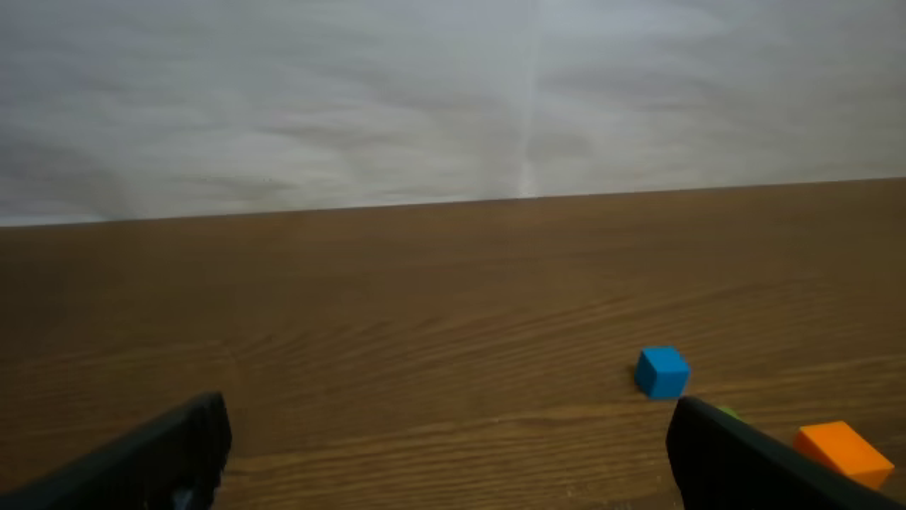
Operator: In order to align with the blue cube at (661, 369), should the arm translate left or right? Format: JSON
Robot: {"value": "right"}
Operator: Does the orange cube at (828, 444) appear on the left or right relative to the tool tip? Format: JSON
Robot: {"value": "right"}
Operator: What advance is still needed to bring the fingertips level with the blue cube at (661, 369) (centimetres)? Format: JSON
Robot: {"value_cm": 20.5}
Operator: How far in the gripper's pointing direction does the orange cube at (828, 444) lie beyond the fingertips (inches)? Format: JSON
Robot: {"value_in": 3.9}
